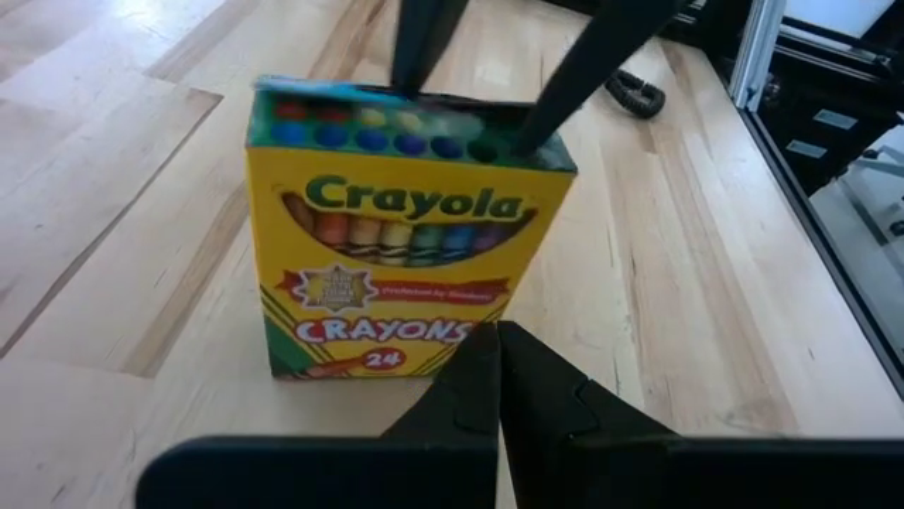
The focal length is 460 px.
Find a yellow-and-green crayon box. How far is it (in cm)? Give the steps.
Position in the image: (403, 212)
Edge pixels: (253, 228), (547, 228)
Span in the image = 547 - 253 = 294 px
Real span ≈ 6.8 cm
Distance from the camera = focal length * real span / span in the image = 460 * 6.8 / 294 = 10.6 cm
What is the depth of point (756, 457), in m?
0.04
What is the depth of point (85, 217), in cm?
17.7
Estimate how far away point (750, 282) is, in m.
0.25
